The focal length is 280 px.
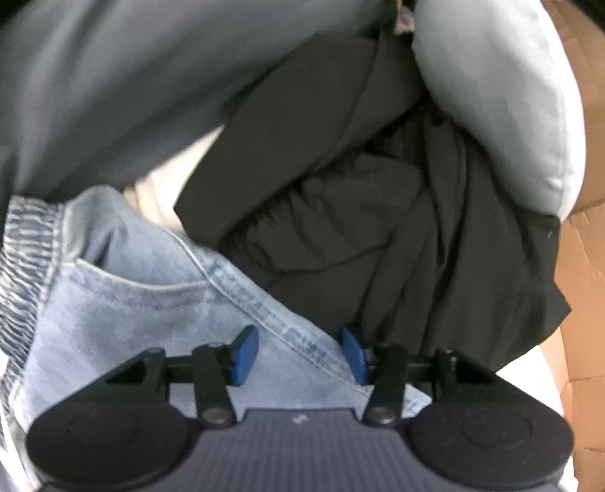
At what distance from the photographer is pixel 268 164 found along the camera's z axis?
123mm

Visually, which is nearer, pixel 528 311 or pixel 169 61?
pixel 169 61

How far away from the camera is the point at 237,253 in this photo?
145 mm

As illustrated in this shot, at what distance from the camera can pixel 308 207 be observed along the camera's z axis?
13.5 cm

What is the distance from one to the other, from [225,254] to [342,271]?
0.205 feet

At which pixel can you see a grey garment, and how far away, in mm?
[132, 83], 92 mm

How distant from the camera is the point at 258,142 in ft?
0.398

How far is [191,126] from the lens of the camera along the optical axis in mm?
142

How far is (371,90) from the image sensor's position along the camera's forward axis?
11.6 cm

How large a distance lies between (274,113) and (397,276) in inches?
4.00

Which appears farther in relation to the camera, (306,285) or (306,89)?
(306,285)

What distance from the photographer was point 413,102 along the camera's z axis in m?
0.126

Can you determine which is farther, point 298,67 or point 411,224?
point 411,224

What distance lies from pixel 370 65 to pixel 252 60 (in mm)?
60

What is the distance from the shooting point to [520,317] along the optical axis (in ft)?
0.439

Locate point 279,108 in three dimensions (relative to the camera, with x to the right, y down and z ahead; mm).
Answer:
(-10, -73, 116)

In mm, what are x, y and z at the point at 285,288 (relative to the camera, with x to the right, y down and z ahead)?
(-8, 13, 144)

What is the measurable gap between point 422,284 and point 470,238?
0.119 ft
